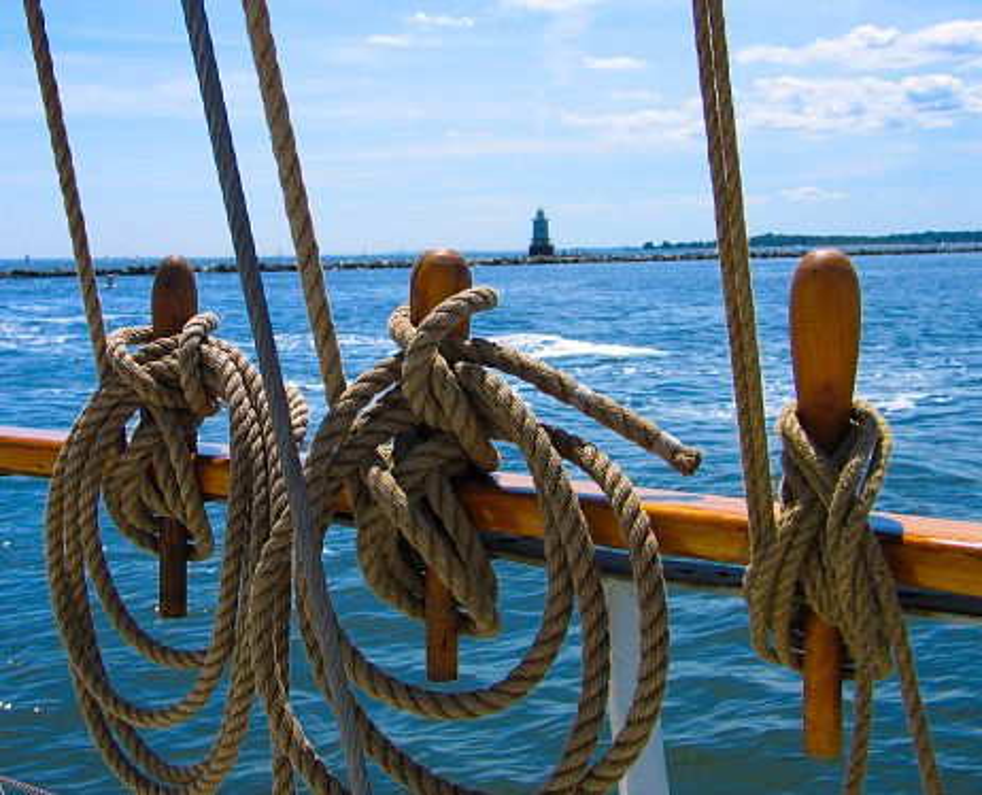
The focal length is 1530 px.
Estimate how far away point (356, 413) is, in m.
1.341
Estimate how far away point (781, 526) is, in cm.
123.5
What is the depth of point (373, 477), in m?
1.323
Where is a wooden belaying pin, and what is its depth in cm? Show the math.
Location: (827, 432)
Endpoints: (823, 755), (827, 249)
Span in pixels = √((827 − 823)² + (755 − 249)²) = 506 px
Physical span ≈ 41.1 cm
Depth = focal length × physical span / span in pixels = 1530 × 41.1 / 506 = 124.3 cm
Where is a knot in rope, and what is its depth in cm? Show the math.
Location: (827, 543)
Endpoints: (844, 674), (857, 400)
Span in pixels = √((857 − 844)² + (674 − 400)²) = 274 px
Physical span ≈ 22.0 cm
Depth = focal length × physical span / span in pixels = 1530 × 22.0 / 274 = 122.8 cm
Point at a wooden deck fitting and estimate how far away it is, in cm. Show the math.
Location: (424, 300)
Endpoints: (436, 249), (441, 679)
Span in pixels = √((441 − 436)² + (679 − 249)²) = 430 px
Physical span ≈ 38.5 cm
Depth = focal length × physical span / span in pixels = 1530 × 38.5 / 430 = 137.0 cm
